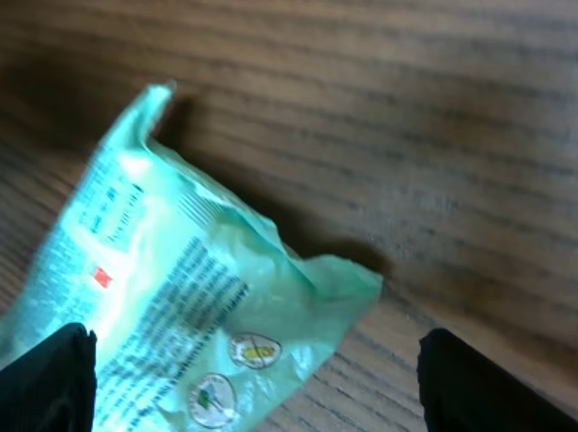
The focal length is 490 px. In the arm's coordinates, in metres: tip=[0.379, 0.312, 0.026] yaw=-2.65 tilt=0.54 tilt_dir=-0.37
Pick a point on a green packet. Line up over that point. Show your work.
Green packet: pixel (220, 317)
Going straight down, the gripper lands at: (291, 329)
Gap right in the picture ≈ -0.017 m
Gap up in the picture ≈ 0.001 m
Picture right, in the arm's axes = (cos(yaw), sin(yaw)) = (cos(-2.65), sin(-2.65)) = (-0.882, -0.472)
Picture up, in the arm's axes = (-sin(yaw), cos(yaw)) = (0.472, -0.882)
Move = gap right * picture right + gap up * picture up = -0.017 * (-0.882, -0.472) + 0.001 * (0.472, -0.882) = (0.015, 0.007) m
Target = tip + move = (0.379, 0.312) + (0.015, 0.007) = (0.394, 0.319) m
Distance to move = sqrt(0.015^2 + 0.007^2) = 0.017 m
Already lined up (within 0.02 m)? 0.017 < 0.02, so yes
